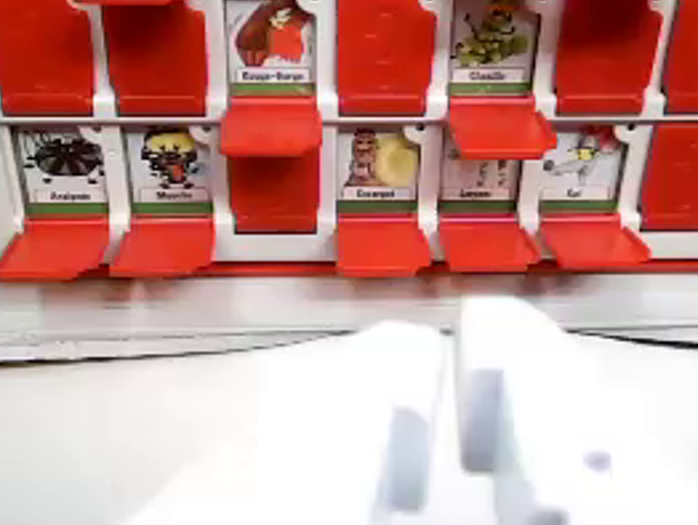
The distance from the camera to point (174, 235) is 0.278 m.
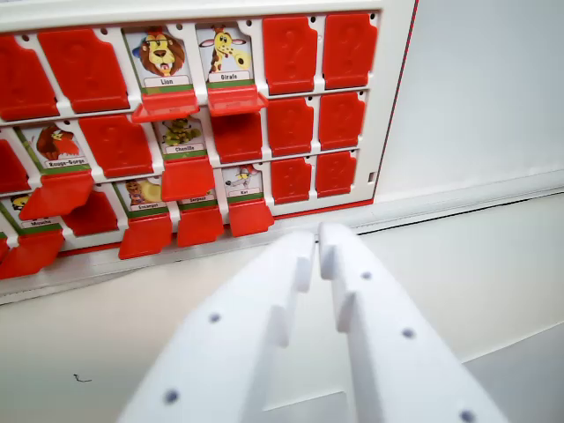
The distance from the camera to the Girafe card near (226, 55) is 0.153 m.
